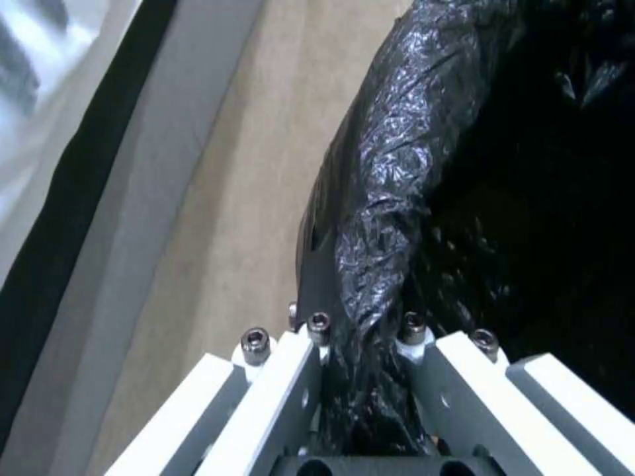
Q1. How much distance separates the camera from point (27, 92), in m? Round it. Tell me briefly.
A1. Point (27, 92) is at a depth of 0.24 m.

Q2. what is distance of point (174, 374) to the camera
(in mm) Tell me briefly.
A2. In camera coordinates, point (174, 374) has a depth of 495 mm.

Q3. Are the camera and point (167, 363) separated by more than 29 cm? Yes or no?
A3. Yes.

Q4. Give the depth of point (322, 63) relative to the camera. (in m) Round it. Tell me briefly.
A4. Point (322, 63) is at a depth of 0.69 m.

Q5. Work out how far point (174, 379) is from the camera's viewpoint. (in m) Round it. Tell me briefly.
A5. The camera sees point (174, 379) at a depth of 0.49 m.

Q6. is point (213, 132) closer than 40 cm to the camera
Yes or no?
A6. No.

